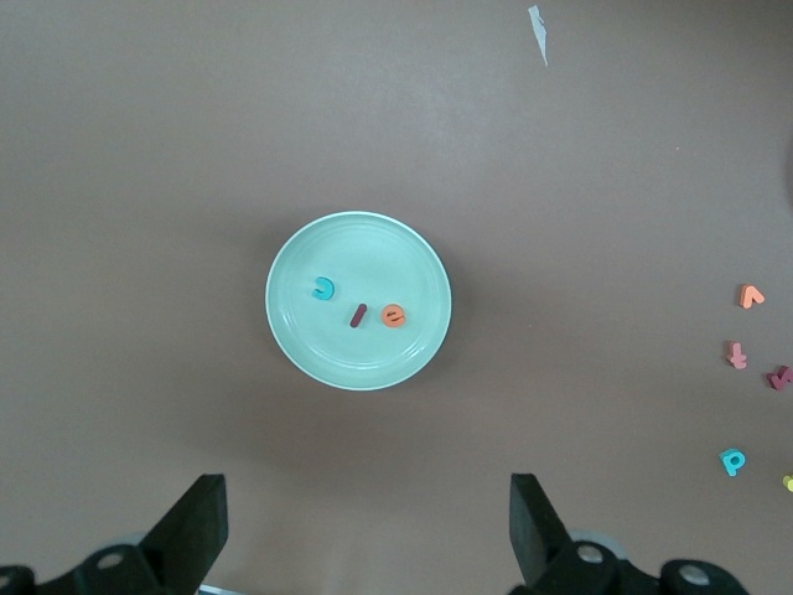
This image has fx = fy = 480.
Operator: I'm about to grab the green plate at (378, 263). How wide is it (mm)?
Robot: 196 millimeters.
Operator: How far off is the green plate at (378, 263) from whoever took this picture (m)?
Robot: 0.515 meters.
